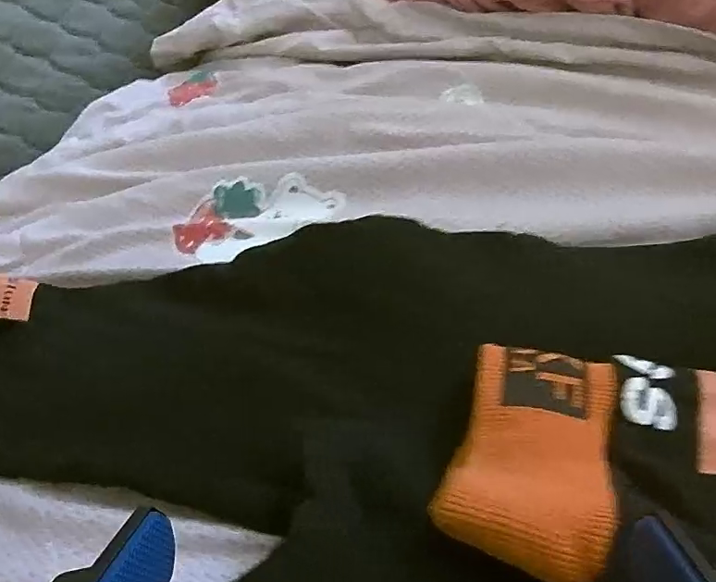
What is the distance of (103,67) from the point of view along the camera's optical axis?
589 millimetres

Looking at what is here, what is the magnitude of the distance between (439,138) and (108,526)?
0.29m

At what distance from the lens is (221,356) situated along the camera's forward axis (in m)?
0.23

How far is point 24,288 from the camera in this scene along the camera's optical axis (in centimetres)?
30.0

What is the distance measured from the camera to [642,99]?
1.158 feet

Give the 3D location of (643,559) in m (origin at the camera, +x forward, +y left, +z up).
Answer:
(0.093, -0.056, -0.052)

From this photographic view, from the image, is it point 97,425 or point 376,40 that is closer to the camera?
point 97,425

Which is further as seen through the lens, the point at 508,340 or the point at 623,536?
the point at 508,340

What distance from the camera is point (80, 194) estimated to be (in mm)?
393

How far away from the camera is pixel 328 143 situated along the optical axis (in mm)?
371

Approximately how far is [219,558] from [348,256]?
0.14 m

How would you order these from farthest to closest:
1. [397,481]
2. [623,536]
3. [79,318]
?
1. [79,318]
2. [397,481]
3. [623,536]

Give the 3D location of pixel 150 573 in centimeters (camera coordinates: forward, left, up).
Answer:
(9.8, 4.3, -5.5)

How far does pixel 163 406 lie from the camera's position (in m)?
0.21

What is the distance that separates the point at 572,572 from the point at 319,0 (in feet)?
1.81

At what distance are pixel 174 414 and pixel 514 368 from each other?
0.13 m

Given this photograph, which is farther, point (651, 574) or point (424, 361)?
point (424, 361)

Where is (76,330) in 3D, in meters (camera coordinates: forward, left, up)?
(0.274, 0.149, -0.017)

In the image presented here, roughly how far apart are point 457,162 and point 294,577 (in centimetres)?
24.7

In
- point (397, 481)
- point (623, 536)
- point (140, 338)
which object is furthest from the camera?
point (140, 338)

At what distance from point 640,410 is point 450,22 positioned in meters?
0.42

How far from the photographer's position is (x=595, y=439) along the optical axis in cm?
16.6

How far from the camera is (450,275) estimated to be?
0.788 feet
